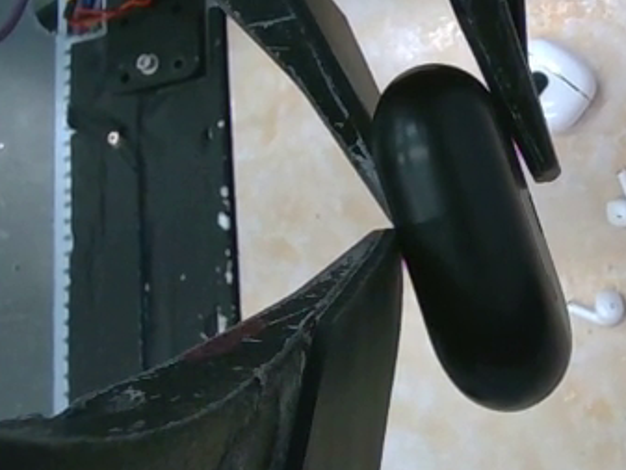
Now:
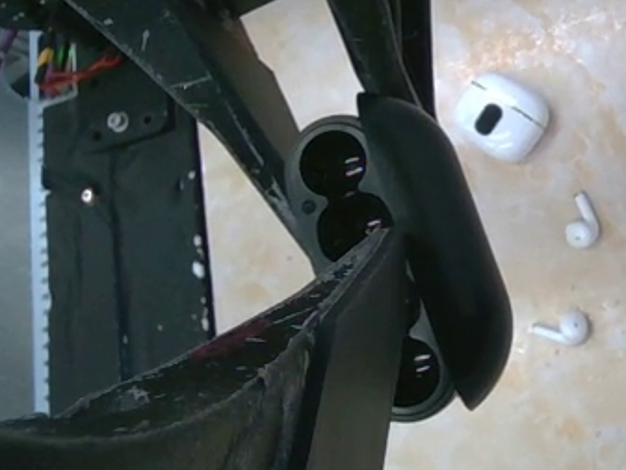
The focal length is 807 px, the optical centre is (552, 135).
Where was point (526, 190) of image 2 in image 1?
[568, 163]
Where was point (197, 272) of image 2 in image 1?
[223, 223]
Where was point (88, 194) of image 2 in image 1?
[114, 136]
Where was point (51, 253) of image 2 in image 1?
[74, 194]
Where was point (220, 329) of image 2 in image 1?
[244, 283]
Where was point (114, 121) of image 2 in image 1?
[143, 63]
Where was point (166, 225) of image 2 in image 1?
[192, 174]
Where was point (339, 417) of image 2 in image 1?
on the gripper
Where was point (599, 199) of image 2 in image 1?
out of view
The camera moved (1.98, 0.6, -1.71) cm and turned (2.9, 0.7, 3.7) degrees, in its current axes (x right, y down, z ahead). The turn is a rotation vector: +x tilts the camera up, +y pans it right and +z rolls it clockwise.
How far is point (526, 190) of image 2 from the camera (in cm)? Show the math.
In image 1: (568, 163)
Lens distortion: small
Corrected for the turn = (568, 163) rotated by (-2.9, -0.7, -3.7) degrees = (561, 203)
Disparity in x = 561 - 526 = 35 px
Pixels from centre = 561 - 552 = 9 px
Depth = (focal length × move right - pixels from centre × move ahead) / disparity = (807 × 1.98 - 9 × (-1.71)) / 35 = (1597.86 - (-15.39)) / 35 = 1613.25 / 35 = 46.1 cm
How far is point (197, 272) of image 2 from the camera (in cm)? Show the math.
In image 1: (223, 223)
Lens distortion: small
Corrected for the turn = (223, 223) rotated by (-2.9, -0.7, -3.7) degrees = (217, 287)
Disparity in x = 217 - 197 = 20 px
Pixels from centre = 217 - 552 = -335 px
Depth = (focal length × move right - pixels from centre × move ahead) / disparity = (807 × 1.98 - (-335) × (-1.71)) / 20 = (1597.86 - 572.85) / 20 = 1025.01 / 20 = 51.3 cm
